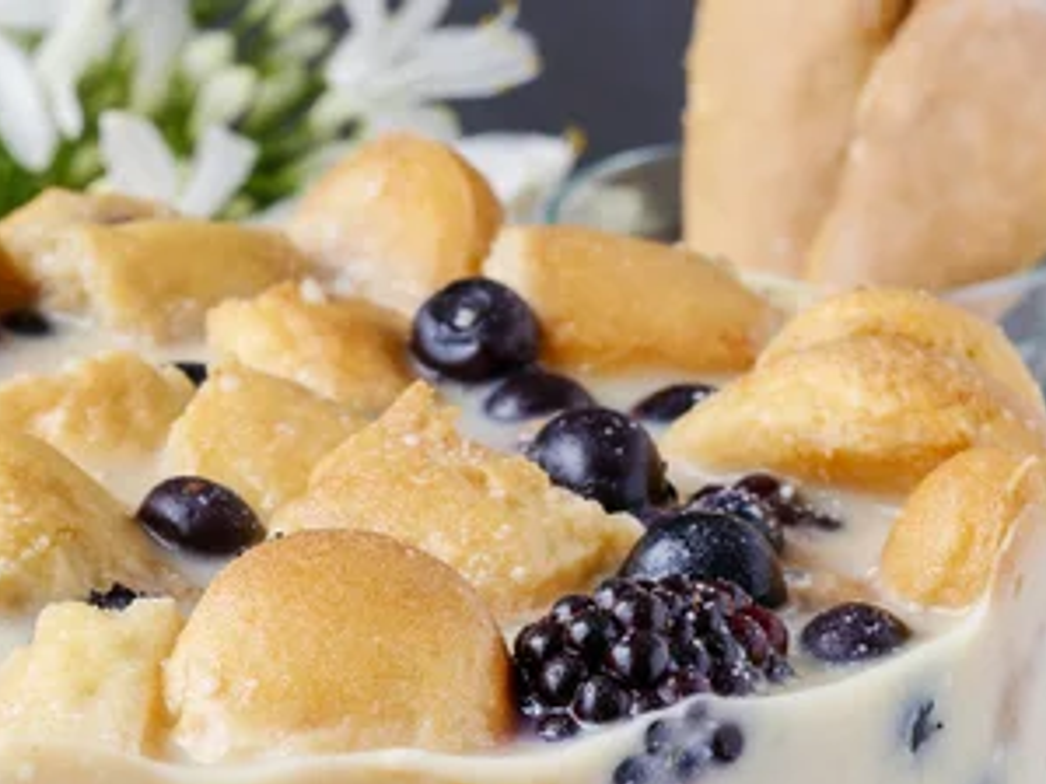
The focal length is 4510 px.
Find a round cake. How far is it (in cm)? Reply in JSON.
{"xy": [246, 684], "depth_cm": 47.6}
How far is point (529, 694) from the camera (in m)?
0.484
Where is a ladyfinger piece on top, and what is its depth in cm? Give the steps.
Location: (862, 418)
Opposite edges: (669, 428), (1044, 421)
Apparent size = √((1044 - 669)² + (428 - 421)²) = 375 px
True size ≈ 4.5 cm
Depth = focal length · true size / apparent size = 4510 · 4.5 / 375 = 54.1 cm
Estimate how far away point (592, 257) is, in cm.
60.1
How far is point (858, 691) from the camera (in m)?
0.488
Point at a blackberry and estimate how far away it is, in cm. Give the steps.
Location: (645, 652)
Opposite edges: (516, 673), (785, 628)
Apparent size = √((785 - 516)² + (673 - 628)²) = 273 px
True size ≈ 2.9 cm
Depth = focal length · true size / apparent size = 4510 · 2.9 / 273 = 47.9 cm
